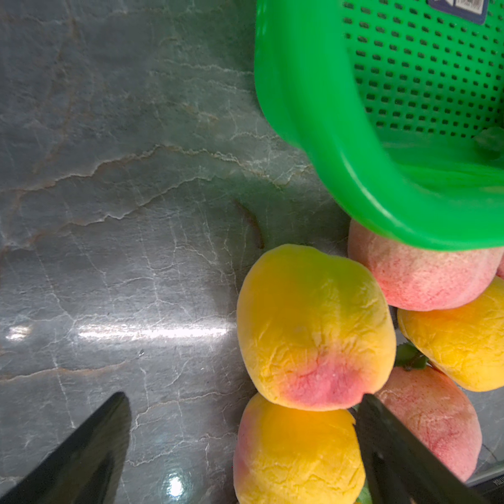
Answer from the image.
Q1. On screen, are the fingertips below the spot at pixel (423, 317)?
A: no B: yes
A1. B

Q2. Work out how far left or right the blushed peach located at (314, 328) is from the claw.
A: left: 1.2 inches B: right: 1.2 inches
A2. B

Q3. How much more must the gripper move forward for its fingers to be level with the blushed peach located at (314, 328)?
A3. 1.1 inches

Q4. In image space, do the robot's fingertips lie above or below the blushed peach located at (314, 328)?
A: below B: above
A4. A

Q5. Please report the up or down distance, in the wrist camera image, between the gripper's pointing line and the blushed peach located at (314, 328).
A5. up: 0.4 inches

